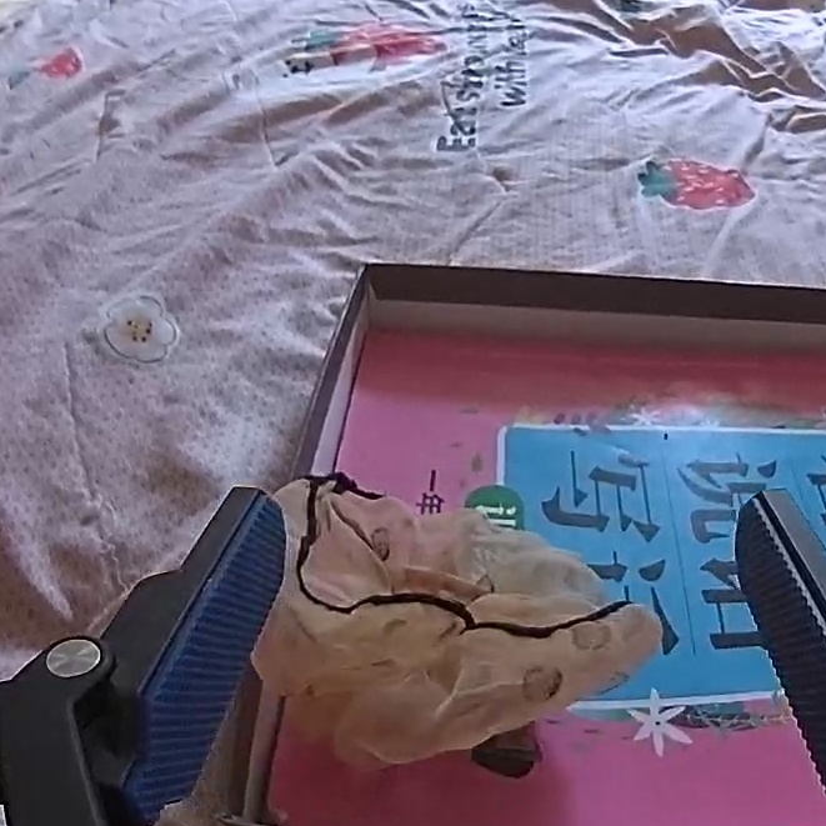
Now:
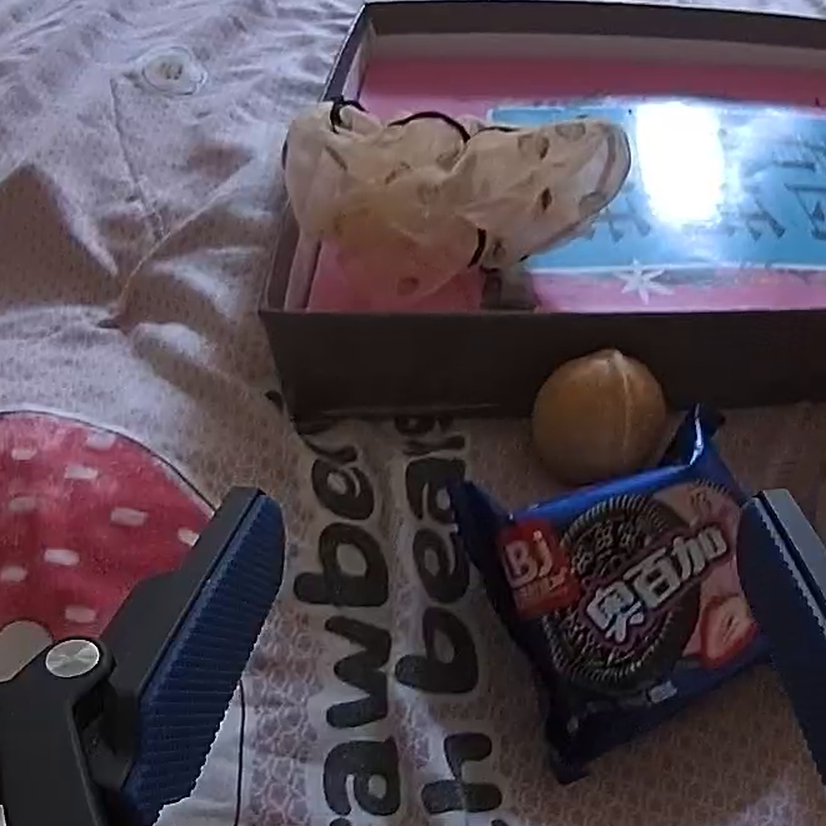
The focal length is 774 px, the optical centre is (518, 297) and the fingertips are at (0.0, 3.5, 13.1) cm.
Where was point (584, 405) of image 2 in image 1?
out of view
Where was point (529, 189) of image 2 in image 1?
[534, 677]
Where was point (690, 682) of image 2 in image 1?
out of view
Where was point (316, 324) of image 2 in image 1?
out of view
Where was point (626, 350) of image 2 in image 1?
out of view
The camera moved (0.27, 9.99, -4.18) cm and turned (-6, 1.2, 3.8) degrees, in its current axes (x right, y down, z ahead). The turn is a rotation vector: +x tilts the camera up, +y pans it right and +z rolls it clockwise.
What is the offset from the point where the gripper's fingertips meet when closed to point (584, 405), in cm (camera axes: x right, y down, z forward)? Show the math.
Match in image 1: out of view, so can't triangulate
Estimated depth ≈ 17.8 cm
Right of the camera = (x − centre x) × depth ÷ focal length = (584 − 518) × 17.8 ÷ 774 = 1.5 cm
Down from the camera = (y − centre y) × depth ÷ focal length = (405 − 297) × 17.8 ÷ 774 = 2.5 cm
Offset = (right, down, depth) − fingertips = (1.5, 2.5, 17.8) − (0.0, 3.5, 13.1) = (1.5, -1.0, 4.7) cm
Between the fingers? no
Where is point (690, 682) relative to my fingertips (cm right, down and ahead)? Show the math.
Match in image 1: out of view, so can't triangulate
Estimated depth ≈ 13.9 cm
Right of the camera ≈ 3.5 cm
Down from the camera ≈ 7.7 cm
Offset = (right, down, depth) − fingertips = (3.5, 7.7, 13.9) − (0.0, 3.5, 13.1) = (3.5, 4.2, 0.8) cm
Between the fingers? no
